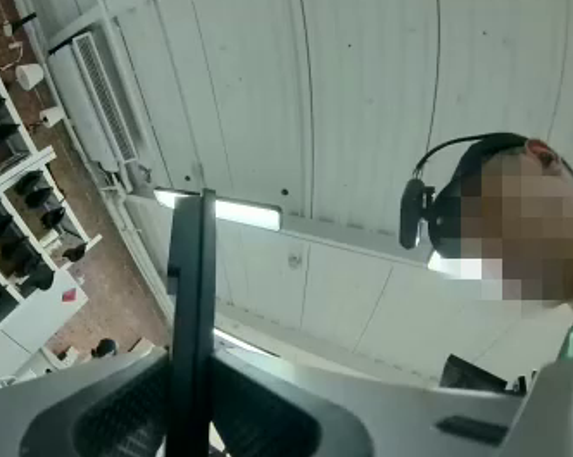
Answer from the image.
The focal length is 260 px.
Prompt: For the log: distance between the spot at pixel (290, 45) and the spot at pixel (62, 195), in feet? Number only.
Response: 7

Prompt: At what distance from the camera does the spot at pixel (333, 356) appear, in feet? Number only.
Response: 11

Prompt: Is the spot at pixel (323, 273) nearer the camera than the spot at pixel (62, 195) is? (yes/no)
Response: No.

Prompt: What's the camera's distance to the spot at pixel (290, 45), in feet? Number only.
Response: 5

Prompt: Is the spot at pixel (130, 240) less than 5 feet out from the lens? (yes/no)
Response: No.

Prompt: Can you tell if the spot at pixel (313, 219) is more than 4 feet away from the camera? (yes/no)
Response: Yes.

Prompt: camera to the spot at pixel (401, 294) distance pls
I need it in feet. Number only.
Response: 8

